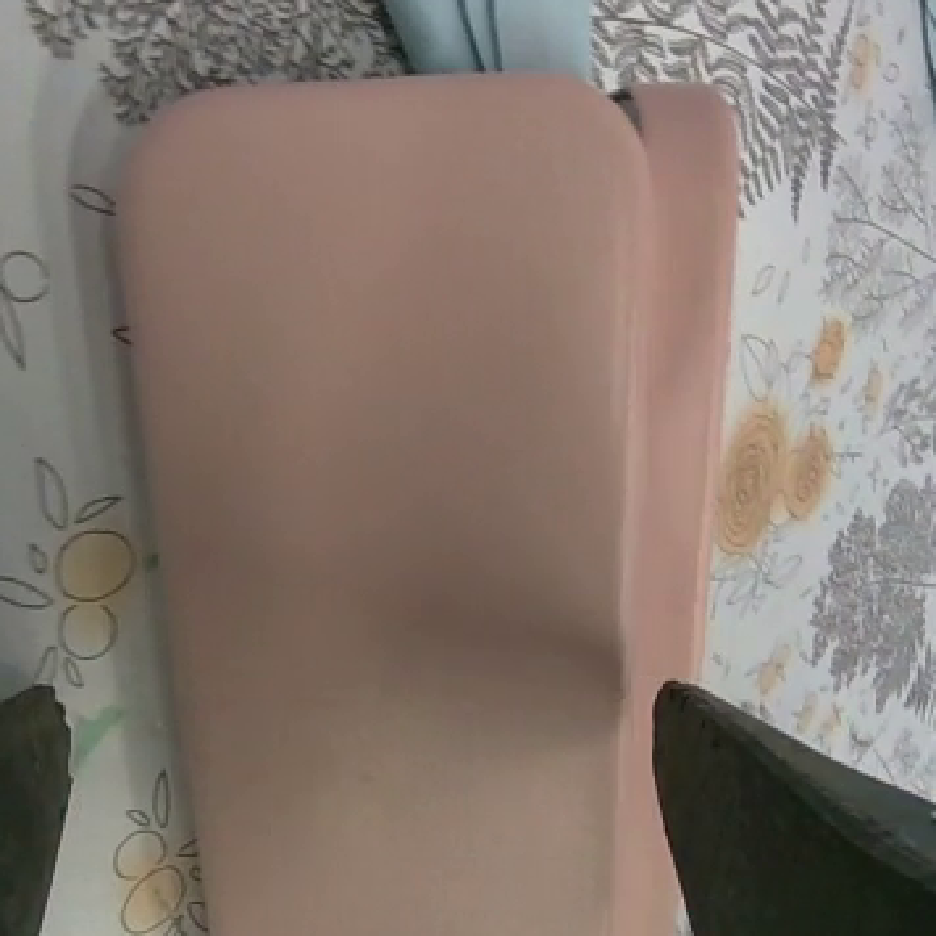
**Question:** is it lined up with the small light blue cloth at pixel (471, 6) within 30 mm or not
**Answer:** no

